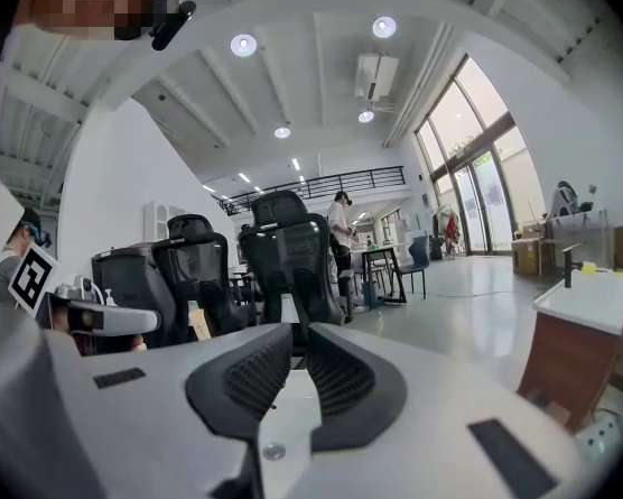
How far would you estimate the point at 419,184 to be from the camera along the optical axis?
4.957 m

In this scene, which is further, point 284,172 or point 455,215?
point 284,172

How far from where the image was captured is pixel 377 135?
5.518 metres

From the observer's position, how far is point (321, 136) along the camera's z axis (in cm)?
553.1

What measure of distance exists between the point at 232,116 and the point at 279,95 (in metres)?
1.784

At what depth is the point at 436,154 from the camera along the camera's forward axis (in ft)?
13.290

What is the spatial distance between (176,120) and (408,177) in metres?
8.230

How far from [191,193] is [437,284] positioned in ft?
16.650

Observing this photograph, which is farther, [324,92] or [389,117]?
[389,117]

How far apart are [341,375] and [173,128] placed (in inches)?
286.06

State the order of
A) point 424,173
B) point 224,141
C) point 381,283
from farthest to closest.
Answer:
point 224,141 > point 424,173 > point 381,283

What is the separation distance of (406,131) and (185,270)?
707.4 centimetres

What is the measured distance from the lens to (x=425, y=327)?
1.353 m

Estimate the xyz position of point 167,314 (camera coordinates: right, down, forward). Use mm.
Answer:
(-966, 453, 886)

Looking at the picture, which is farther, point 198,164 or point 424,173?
point 198,164

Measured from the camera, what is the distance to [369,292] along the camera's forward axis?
2159mm

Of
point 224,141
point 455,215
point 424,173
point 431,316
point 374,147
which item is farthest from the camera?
point 374,147

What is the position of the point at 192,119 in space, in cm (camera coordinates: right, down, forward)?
(-384.3, -426.1, 390.0)

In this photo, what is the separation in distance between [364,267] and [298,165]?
5322 mm

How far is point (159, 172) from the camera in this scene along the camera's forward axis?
223.1 centimetres

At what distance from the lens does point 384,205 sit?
6.293 m

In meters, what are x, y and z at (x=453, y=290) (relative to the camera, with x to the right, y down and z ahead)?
(1.996, 0.591, 1.995)

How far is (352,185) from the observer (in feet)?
19.985
